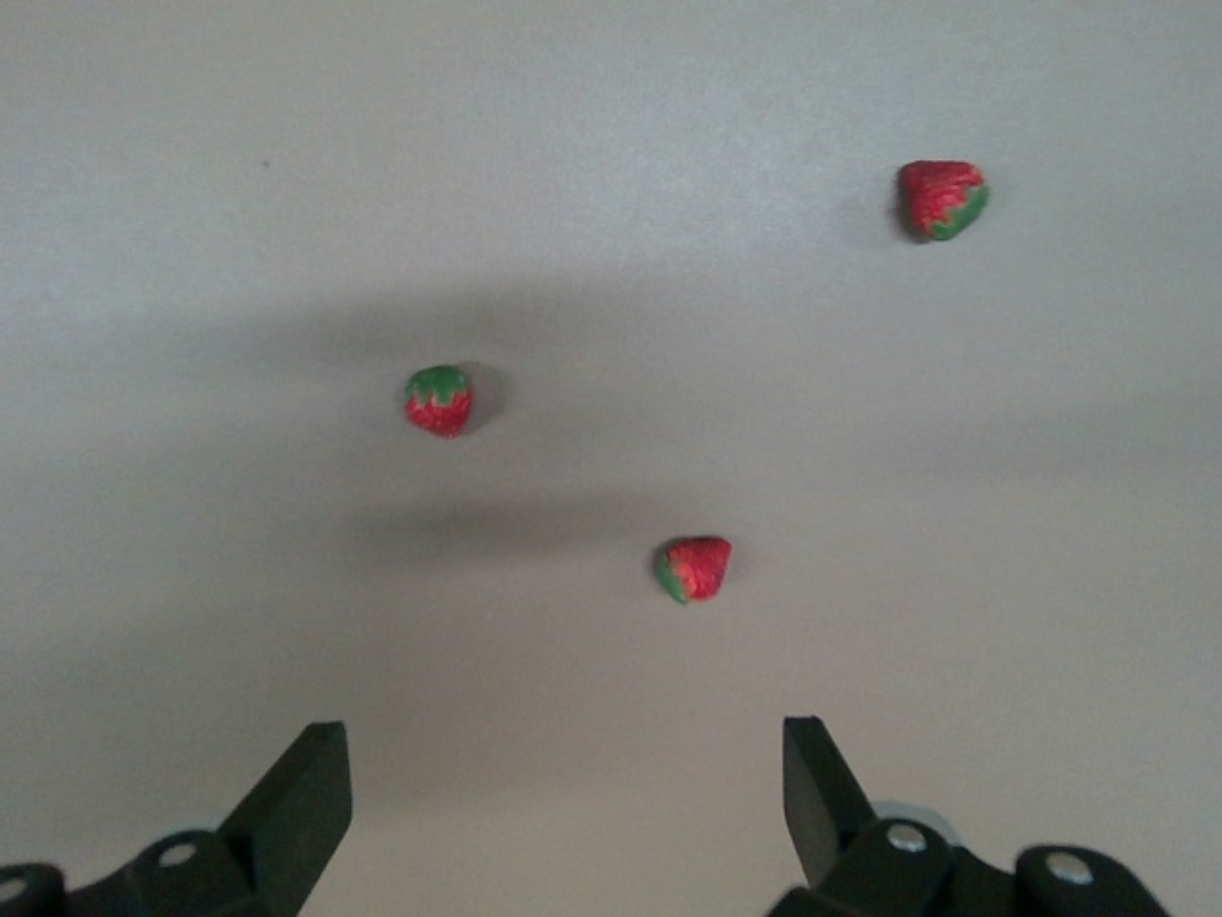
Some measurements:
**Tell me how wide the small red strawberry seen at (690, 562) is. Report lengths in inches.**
1.4 inches.

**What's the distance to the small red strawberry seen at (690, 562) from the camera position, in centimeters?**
36.9 centimeters.

